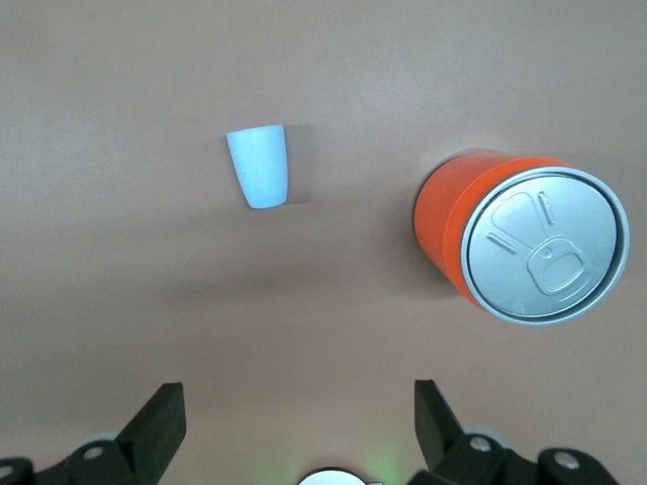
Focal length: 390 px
Would you say the point at x=631, y=187 lies more than 10 in from where the camera is? Reply YES or NO.
Answer: YES.
Measure how far the point at x=424, y=135 and the point at x=354, y=207 are from each other.
Answer: 6 in.
depth of the point at x=424, y=135
Answer: 22 in.
